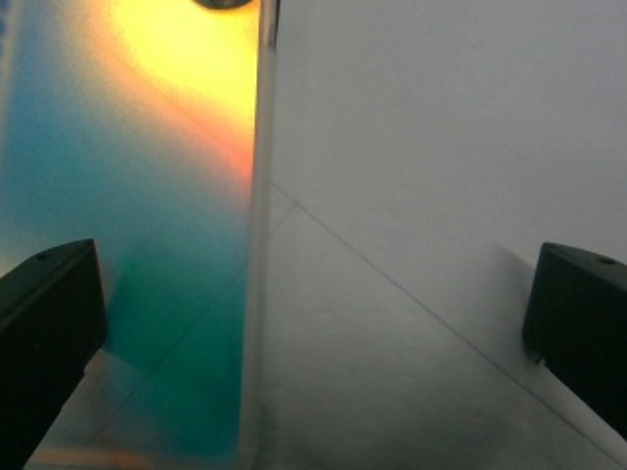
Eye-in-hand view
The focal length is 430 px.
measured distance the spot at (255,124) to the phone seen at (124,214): 4 centimeters
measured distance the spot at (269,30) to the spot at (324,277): 6 centimeters
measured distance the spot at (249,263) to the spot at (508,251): 6 centimeters
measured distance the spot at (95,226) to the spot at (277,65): 6 centimeters
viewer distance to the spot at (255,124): 10 centimeters
